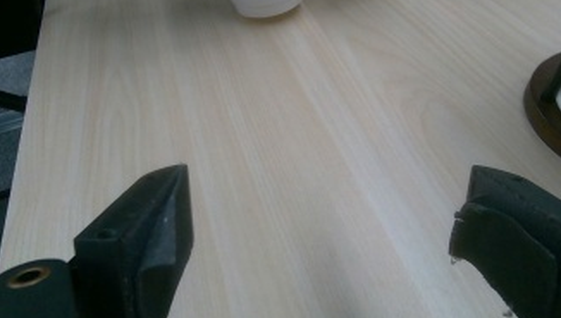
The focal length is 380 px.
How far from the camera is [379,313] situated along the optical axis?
158mm

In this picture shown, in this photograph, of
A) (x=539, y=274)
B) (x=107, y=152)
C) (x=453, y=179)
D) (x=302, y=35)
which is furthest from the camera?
(x=302, y=35)

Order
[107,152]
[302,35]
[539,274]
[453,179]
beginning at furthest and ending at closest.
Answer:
1. [302,35]
2. [107,152]
3. [453,179]
4. [539,274]

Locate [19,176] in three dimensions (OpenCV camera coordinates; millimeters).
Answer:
(-158, 10, 231)

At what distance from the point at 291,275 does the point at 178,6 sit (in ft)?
0.890

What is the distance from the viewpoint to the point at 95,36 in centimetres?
32.1

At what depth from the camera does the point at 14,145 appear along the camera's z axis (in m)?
1.114

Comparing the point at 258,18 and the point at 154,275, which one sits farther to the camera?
the point at 258,18

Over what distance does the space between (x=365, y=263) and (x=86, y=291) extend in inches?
5.16

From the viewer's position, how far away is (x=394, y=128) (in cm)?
22.1

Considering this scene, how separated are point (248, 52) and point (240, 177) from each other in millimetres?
117

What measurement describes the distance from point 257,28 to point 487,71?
17.4cm

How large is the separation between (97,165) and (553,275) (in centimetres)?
22.9

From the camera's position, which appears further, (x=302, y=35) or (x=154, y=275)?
(x=302, y=35)

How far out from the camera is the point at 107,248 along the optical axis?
64mm

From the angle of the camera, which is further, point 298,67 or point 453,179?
point 298,67

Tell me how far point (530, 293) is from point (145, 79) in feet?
0.874

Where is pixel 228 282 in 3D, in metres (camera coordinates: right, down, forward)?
(-0.024, 0.057, 0.174)

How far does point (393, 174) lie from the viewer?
0.201 metres

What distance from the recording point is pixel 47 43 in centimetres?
32.3

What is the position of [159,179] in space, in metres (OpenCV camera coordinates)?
(-0.028, 0.005, 0.088)

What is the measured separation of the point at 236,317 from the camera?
6.45 inches

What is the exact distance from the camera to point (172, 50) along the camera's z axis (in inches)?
11.64
